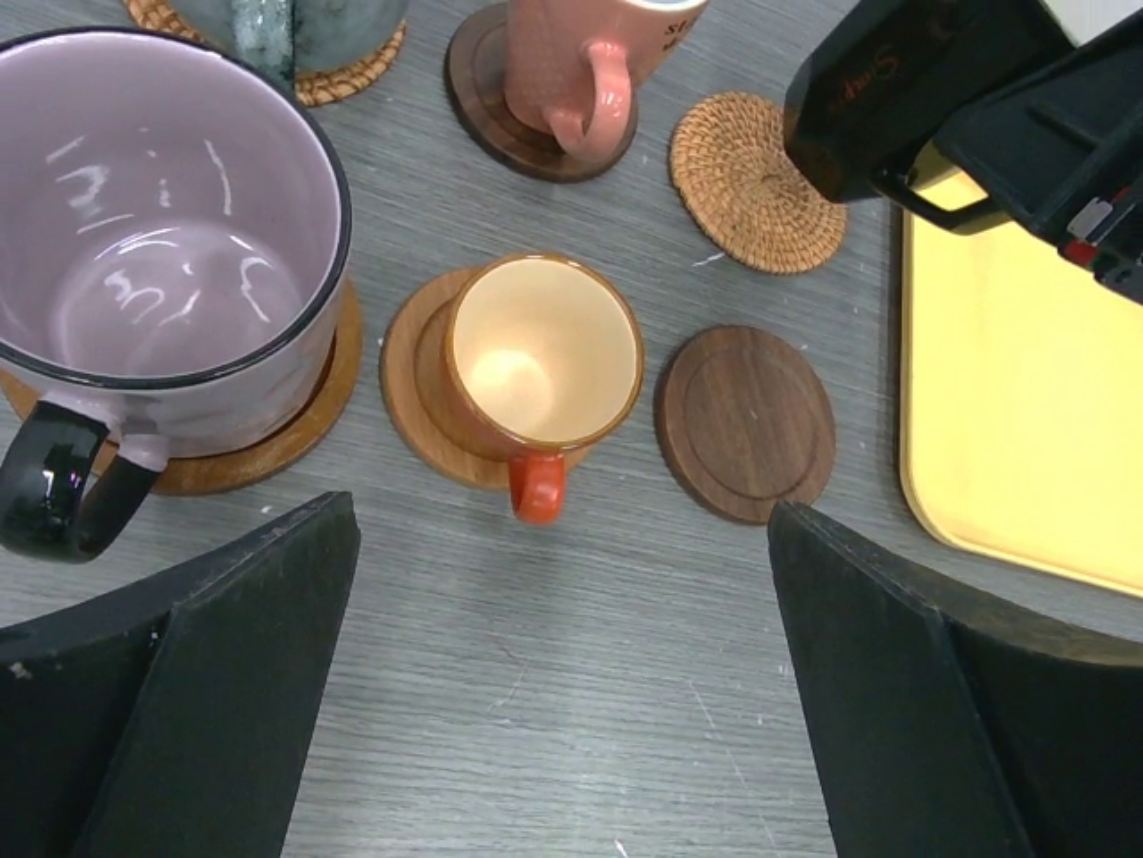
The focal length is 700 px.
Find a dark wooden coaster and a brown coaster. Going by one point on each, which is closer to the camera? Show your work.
Dark wooden coaster: at (474, 61), depth ≈ 29.8 cm
Brown coaster: at (743, 192), depth ≈ 33.7 cm
Comparison: 29.8 < 33.7
Closer: dark wooden coaster
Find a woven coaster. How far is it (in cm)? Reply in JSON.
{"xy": [318, 88], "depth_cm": 27.0}
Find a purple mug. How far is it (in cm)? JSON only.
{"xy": [175, 195], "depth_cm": 20.6}
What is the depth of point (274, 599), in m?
0.107
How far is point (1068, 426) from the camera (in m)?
0.385
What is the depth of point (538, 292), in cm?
22.2
